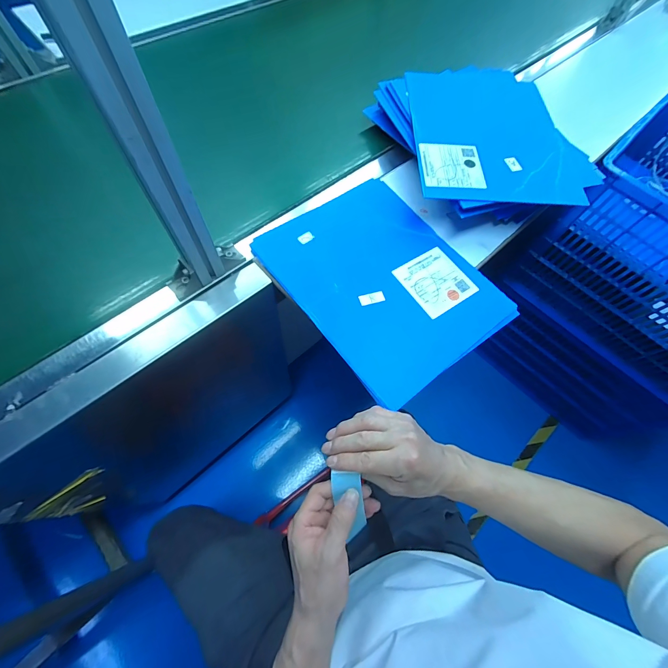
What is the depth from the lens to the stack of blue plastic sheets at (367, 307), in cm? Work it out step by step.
Edges: (318, 207), (453, 365)
Real size across the line of sight ≈ 32.6 cm
Size in the image = sqrt((453 - 318)^2 + (365 - 207)^2) = 208 px
Focal length ≈ 320 px
Distance from the camera = focal length * real size / size in the image = 320 * 32.6 / 208 = 50.2 cm
